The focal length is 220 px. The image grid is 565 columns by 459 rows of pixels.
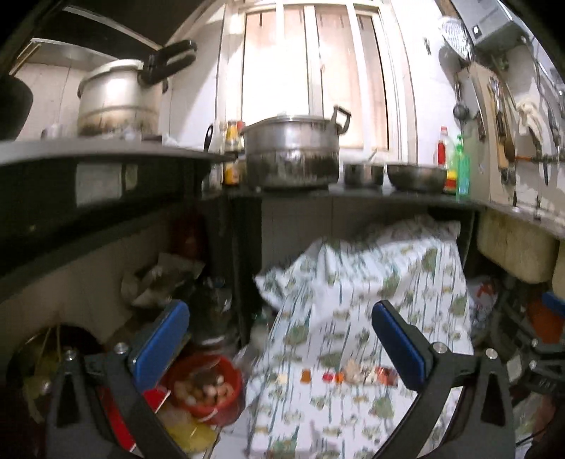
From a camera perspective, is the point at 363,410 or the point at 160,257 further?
the point at 160,257

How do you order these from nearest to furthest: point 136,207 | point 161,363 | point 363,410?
point 161,363 → point 136,207 → point 363,410

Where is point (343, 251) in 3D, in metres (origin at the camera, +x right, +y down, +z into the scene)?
(0.182, 0.040, 0.611)

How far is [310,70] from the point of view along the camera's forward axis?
2.560 ft

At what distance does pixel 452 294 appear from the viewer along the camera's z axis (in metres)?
0.47

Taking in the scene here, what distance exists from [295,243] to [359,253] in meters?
0.35

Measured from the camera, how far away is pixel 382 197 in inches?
18.39

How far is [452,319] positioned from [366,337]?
30.3 centimetres

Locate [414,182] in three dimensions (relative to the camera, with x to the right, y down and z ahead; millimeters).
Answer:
(431, -181, 587)

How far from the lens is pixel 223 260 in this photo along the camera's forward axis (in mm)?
667

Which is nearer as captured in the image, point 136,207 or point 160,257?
point 136,207

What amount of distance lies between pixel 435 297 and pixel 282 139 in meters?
0.58

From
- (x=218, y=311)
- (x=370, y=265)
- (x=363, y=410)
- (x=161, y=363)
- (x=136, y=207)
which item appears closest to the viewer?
(x=161, y=363)

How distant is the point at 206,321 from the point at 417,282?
2.056ft

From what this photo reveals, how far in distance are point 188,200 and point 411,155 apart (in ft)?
2.86

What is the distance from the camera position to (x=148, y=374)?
2.40 inches

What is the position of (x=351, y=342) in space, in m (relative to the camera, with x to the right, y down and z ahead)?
(0.175, 0.258, 0.473)

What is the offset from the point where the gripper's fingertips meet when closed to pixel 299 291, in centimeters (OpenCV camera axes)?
(4.7, 9.8, 40.2)

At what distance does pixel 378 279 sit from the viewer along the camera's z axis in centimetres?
47.0

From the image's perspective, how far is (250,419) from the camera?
41.8 cm

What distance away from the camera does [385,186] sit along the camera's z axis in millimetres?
689

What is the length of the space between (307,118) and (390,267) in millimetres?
407

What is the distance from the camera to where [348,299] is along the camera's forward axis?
0.45m

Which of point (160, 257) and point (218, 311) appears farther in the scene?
point (160, 257)

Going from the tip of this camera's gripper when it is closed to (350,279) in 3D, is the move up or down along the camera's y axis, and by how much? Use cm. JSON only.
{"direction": "down", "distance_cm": 6.2}

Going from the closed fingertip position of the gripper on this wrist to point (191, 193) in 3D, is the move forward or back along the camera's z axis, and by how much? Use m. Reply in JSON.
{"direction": "forward", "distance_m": 0.298}

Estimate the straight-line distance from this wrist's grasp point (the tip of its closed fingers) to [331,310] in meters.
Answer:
0.36
